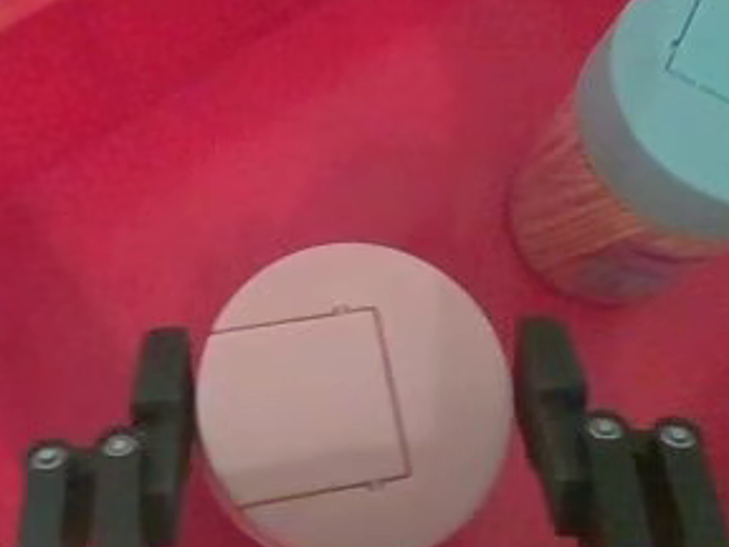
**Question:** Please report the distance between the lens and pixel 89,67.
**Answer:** 21.3 cm

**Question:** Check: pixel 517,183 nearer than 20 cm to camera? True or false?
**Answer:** false

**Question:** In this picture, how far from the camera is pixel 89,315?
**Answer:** 23.6 cm

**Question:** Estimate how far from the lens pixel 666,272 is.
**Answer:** 21.5 cm

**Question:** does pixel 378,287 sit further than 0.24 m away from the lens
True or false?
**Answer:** false

